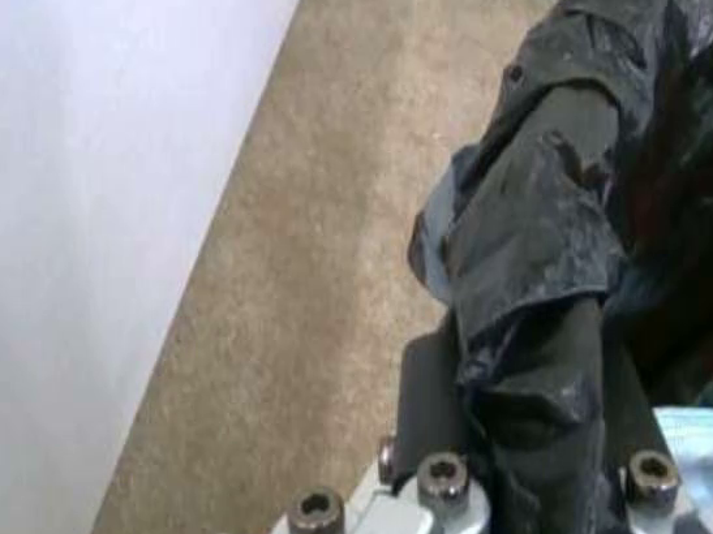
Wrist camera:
- What's the z-distance of the spot at pixel (370,73) from the camera?
- Approx. 784 millimeters.
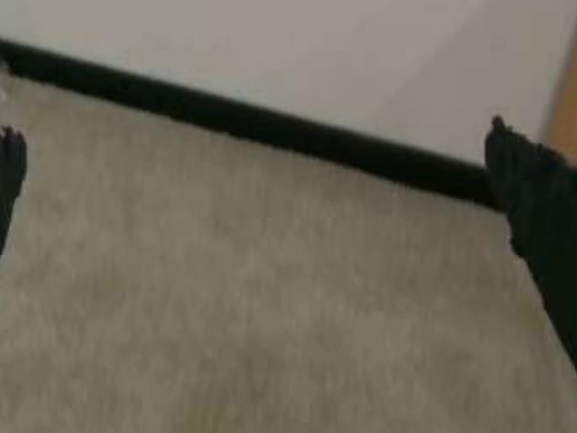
- What's the z-distance of the spot at pixel (176,430) from the camera?
- Approx. 539 millimeters.
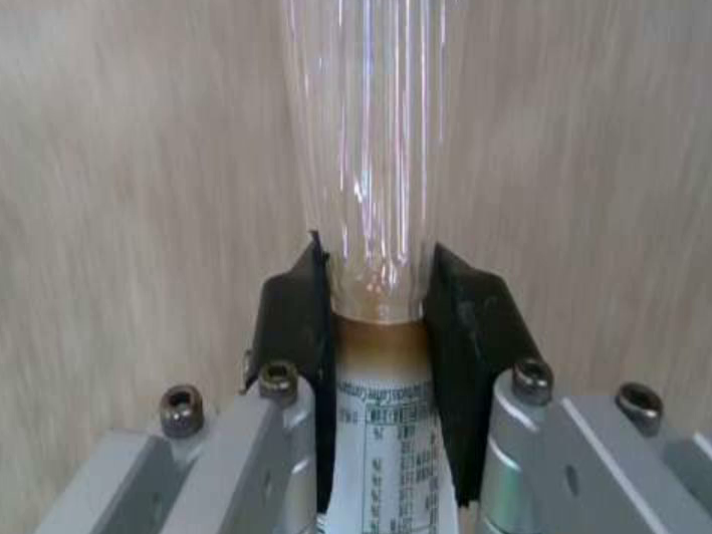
- What's the z-distance of the spot at pixel (30,260) from the camera?
- Approx. 315 millimeters.
